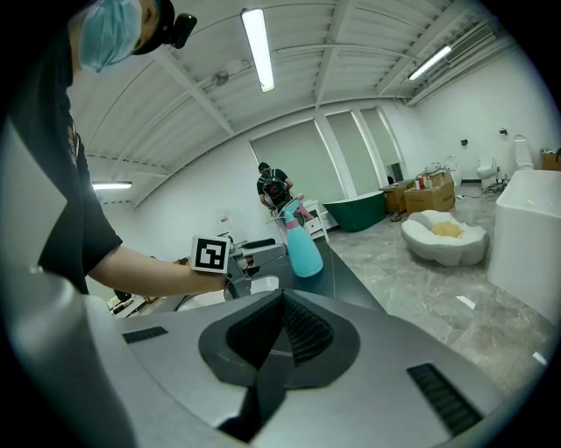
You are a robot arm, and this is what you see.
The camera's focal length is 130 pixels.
- distance from camera to point 329,227? Report lengths in feet. Round it. Digits only.
= 9
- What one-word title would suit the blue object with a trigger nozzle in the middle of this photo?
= Sprayer
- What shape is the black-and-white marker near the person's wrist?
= Square
- does the bottle at 303,248 exceed 2 feet in distance from the camera
Write 1 for yes and 0 for no.
= 0
- Depth estimate for point 202,207, please. Report lengths in feet. Round it. Digits only.
= 9
- Depth to point 367,120, please. Report lengths in feet. Round it. Digits only.
= 8
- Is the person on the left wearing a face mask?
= Yes, a light blue one
